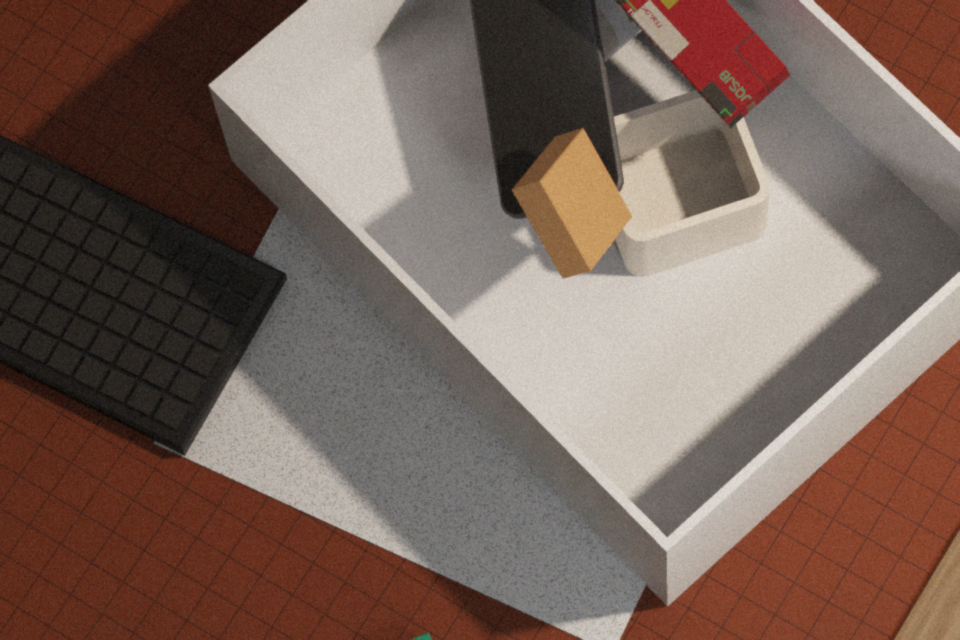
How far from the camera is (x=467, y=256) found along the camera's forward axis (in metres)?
2.234

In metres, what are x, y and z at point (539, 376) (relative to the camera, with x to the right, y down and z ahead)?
(0.037, 0.035, 2.205)

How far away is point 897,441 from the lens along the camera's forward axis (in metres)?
2.182

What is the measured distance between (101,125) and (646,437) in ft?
1.329

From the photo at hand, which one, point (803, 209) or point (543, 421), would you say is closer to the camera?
point (543, 421)

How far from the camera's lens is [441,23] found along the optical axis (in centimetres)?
228.8

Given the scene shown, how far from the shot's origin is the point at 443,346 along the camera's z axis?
7.027 ft

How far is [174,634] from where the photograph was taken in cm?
216.5

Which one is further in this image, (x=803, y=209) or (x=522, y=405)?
(x=803, y=209)

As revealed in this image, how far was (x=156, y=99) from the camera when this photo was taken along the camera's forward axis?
2284 millimetres

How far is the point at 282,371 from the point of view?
2217 mm

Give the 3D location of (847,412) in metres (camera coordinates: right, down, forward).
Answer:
(0.218, 0.055, 2.121)

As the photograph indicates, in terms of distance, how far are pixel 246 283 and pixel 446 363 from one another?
14.2cm

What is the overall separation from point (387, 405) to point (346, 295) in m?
0.077

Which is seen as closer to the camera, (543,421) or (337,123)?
(543,421)

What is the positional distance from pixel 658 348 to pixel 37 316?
38.5 cm

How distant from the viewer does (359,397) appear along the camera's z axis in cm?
220.8

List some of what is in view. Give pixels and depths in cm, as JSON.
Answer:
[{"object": "box", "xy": [572, 203], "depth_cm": 211.7}]
